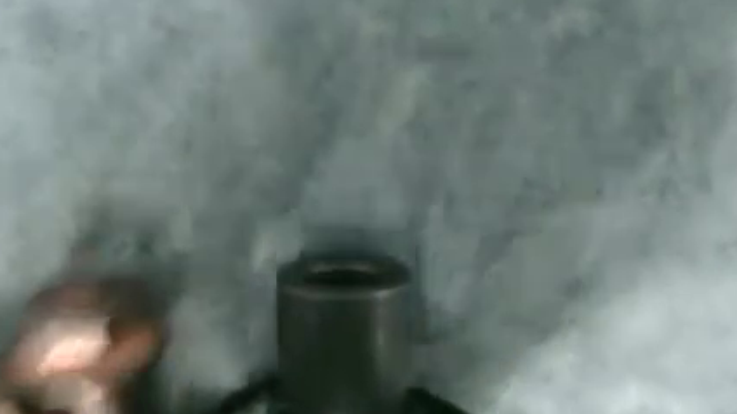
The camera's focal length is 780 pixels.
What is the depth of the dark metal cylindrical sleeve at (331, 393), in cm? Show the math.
True span ≈ 1.8 cm
Endpoints: (280, 393), (405, 393)
Span in pixels = 405 - 280 = 125 px
Depth = focal length · true span / span in pixels = 780 · 1.8 / 125 = 11.2 cm
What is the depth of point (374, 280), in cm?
11.0
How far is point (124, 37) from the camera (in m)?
0.10
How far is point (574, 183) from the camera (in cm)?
11.0
